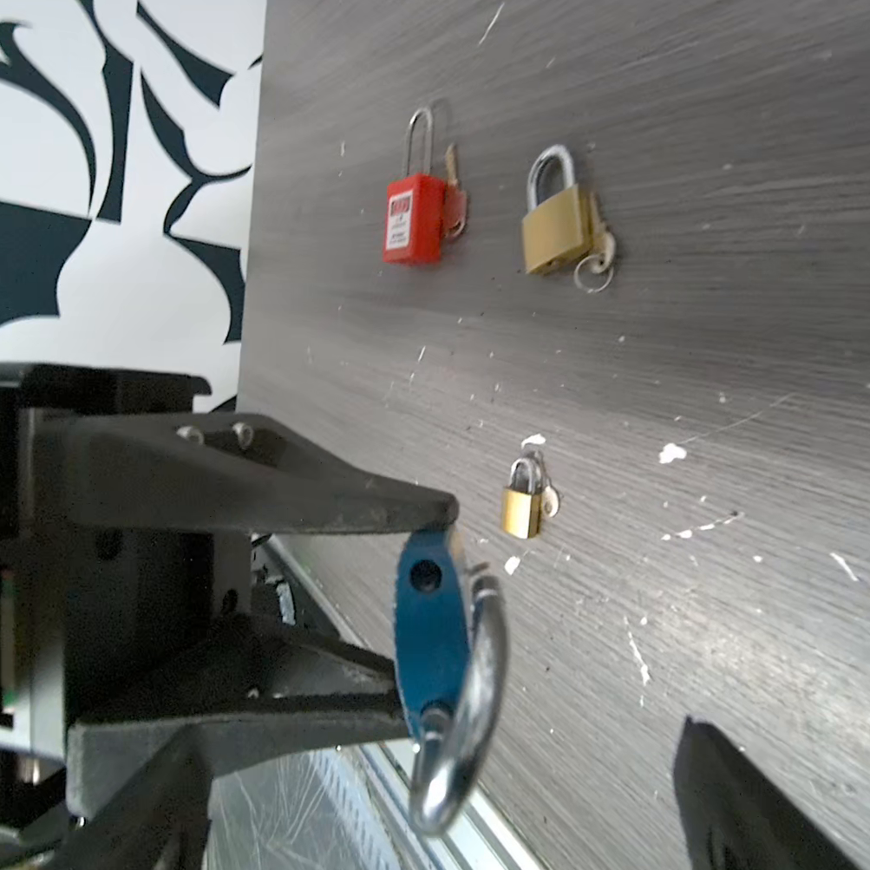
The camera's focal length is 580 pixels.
Which do the jaws come closer to, the red lock at x=417, y=192 or the brass padlock at x=562, y=217?
Answer: brass padlock
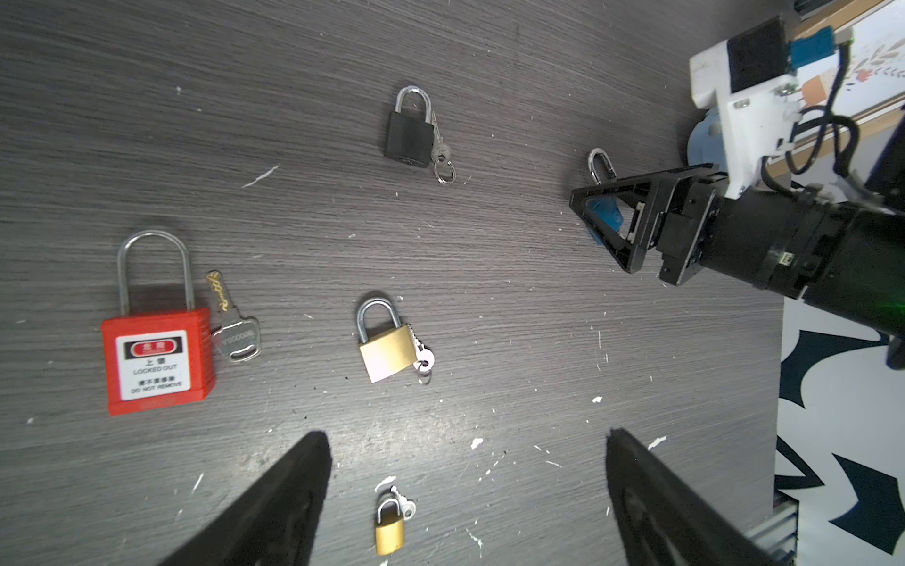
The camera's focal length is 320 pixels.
Which do the jaws come closer to, the black padlock at x=410, y=132 or the large brass padlock at x=388, y=350?
Answer: large brass padlock
